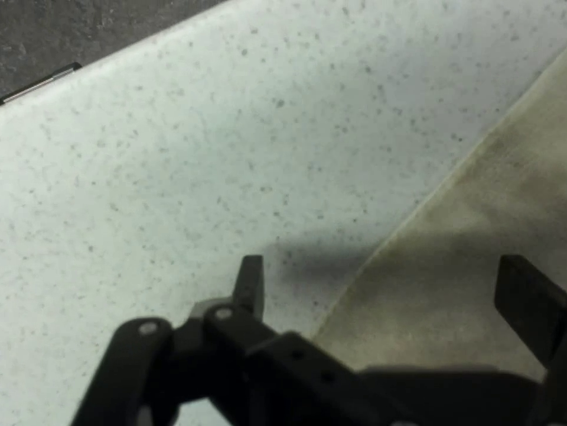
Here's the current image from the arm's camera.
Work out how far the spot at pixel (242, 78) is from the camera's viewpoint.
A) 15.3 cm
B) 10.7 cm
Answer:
A)
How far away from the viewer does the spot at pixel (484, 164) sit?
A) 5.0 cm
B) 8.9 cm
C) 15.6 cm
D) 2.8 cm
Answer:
C)
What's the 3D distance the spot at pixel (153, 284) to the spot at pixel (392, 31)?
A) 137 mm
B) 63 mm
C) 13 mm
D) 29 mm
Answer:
A)
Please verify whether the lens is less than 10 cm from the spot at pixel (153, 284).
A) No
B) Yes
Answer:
A)
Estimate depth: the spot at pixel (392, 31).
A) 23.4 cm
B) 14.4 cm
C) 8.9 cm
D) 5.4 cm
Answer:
B)
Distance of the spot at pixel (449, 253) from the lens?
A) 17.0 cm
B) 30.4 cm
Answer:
A)
